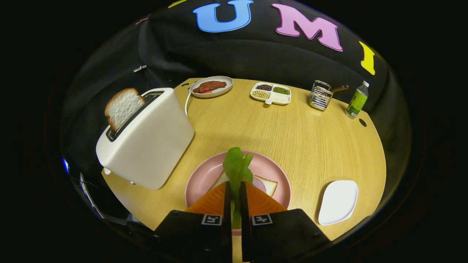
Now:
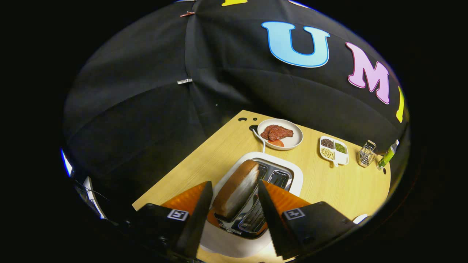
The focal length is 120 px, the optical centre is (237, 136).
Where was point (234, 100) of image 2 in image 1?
[182, 73]
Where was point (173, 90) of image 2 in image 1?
[131, 77]
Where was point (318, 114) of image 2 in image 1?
[255, 66]
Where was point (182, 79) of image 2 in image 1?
[137, 67]
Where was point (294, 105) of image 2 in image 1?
[229, 63]
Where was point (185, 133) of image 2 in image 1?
hidden
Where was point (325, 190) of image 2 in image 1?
[255, 127]
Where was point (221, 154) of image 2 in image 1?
hidden
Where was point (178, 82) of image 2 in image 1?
[134, 71]
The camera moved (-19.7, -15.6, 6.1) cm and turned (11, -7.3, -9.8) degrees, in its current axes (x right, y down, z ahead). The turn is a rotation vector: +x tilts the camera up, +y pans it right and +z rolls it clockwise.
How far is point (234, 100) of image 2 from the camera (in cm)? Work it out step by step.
Match in image 1: (182, 73)
Lens distortion: too large to triangulate
Estimated depth ≈ 72.6 cm
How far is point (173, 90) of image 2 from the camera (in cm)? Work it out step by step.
Match in image 1: (131, 77)
Lens distortion: too large to triangulate
Estimated depth ≈ 56.1 cm
